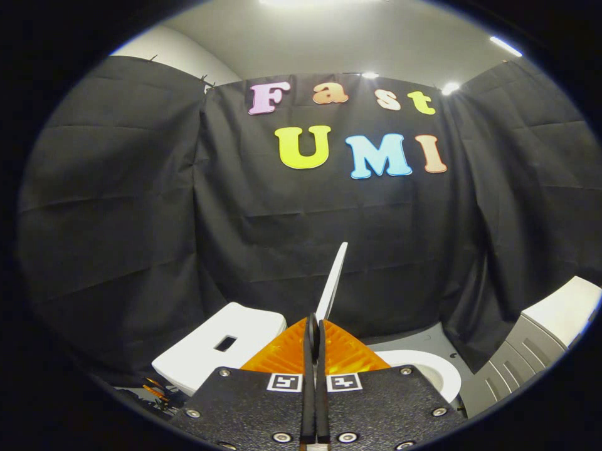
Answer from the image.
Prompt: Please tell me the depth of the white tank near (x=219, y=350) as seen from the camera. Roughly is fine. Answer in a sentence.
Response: From the lens, the white tank near (x=219, y=350) is about 34 cm away.

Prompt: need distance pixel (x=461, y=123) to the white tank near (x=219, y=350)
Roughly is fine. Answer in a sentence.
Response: Measured point to point, pixel (x=461, y=123) and the white tank near (x=219, y=350) are 193 cm apart.

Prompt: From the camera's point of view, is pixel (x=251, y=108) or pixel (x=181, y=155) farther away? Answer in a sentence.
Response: Ranking pixel (x=181, y=155) and pixel (x=251, y=108) by depth, the farther comes out as pixel (x=251, y=108).

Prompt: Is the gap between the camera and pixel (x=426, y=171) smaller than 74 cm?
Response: no

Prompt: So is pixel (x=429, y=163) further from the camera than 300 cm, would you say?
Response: no

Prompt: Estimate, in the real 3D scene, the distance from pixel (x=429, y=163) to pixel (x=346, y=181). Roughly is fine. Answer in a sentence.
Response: The direct distance between pixel (x=429, y=163) and pixel (x=346, y=181) works out to 59 cm.

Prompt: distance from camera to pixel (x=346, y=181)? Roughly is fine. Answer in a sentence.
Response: In camera coordinates, pixel (x=346, y=181) has a depth of 114 cm.

